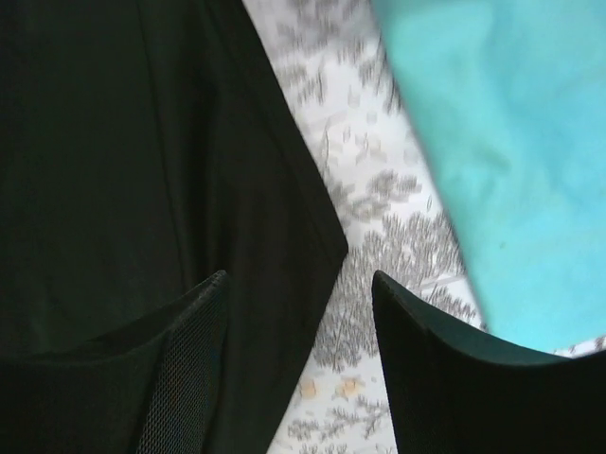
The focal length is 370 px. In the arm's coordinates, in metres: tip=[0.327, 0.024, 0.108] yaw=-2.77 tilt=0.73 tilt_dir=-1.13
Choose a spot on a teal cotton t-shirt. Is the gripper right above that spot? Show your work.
Teal cotton t-shirt: pixel (491, 141)
Going straight down, the gripper lands at: (310, 240)
Error right in the picture ≈ 0.100 m
Error up in the picture ≈ 0.060 m
Picture right, in the arm's axes = (cos(yaw), sin(yaw)) = (cos(-2.77), sin(-2.77)) = (-0.932, -0.363)
Picture up, in the arm's axes = (-sin(yaw), cos(yaw)) = (0.363, -0.932)
Move = error right × picture right + error up × picture up = 0.100 × (-0.932, -0.363) + 0.060 × (0.363, -0.932) = (-0.071, -0.092) m
Goal = tip + move = (0.327, 0.024) + (-0.071, -0.092) = (0.256, -0.068) m
Length of the move = √((-0.071)² + (-0.092)²) = 0.116 m
Lined up (within 0.02 m)? 0.116 ≥ 0.02, so no
